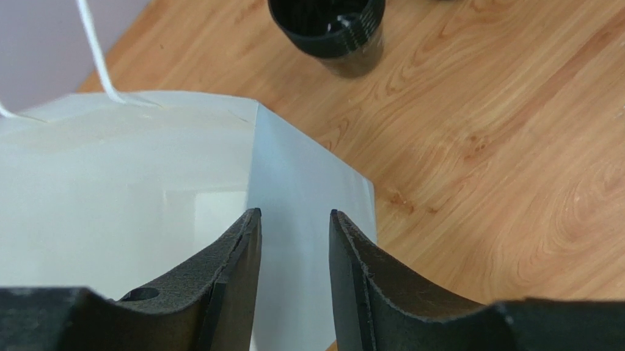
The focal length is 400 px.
### distance camera the spot at (378, 15)
approximately 32 cm

### Is the separation between the spot at (507, 119) and the camera under 80 cm? Reply YES or NO.
YES

### Is the separation between the spot at (497, 201) and the camera under 30 cm? Reply YES or NO.
NO

### From this vantage point, how far off is the spot at (449, 98)?
approximately 39 cm

### Say whether the spot at (482, 224) is located less than 90 cm from the camera that shot this. Reply YES or NO.
YES

### Range to the spot at (572, 49)?
approximately 37 cm

